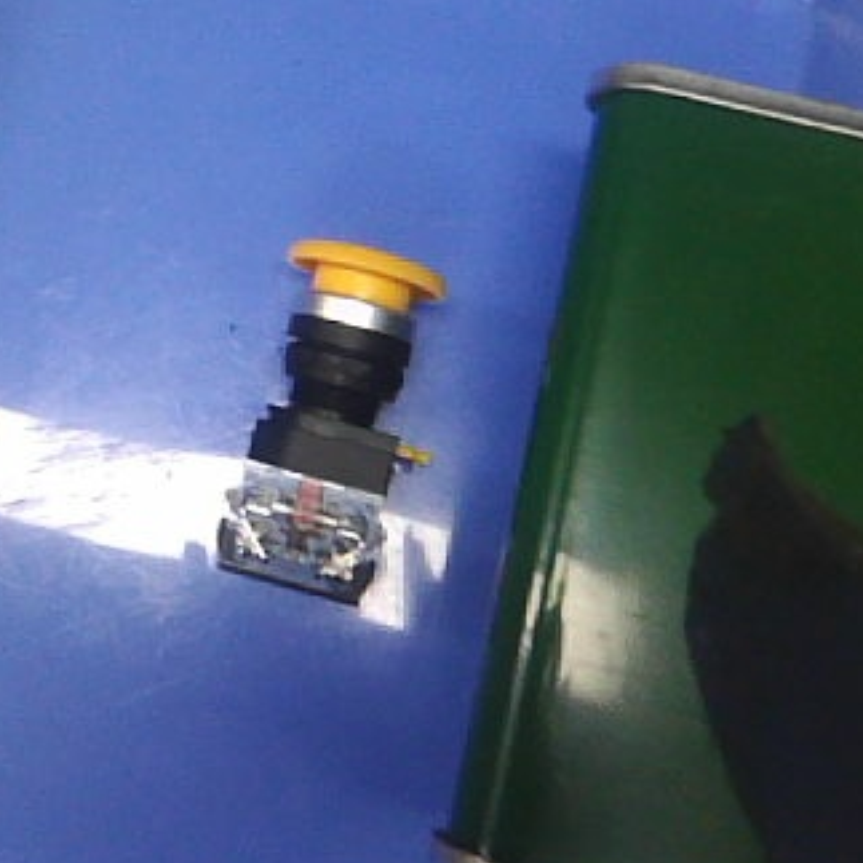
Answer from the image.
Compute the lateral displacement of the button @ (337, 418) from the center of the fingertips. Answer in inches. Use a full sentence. With respect to the gripper tips, the lateral displacement of the button @ (337, 418) is 0.6 inches right.
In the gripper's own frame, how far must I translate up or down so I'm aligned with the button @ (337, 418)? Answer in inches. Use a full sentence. For the arm to point straight at the button @ (337, 418), its up/down shift in the tool frame is 2.3 inches down.
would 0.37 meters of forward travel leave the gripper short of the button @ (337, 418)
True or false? false
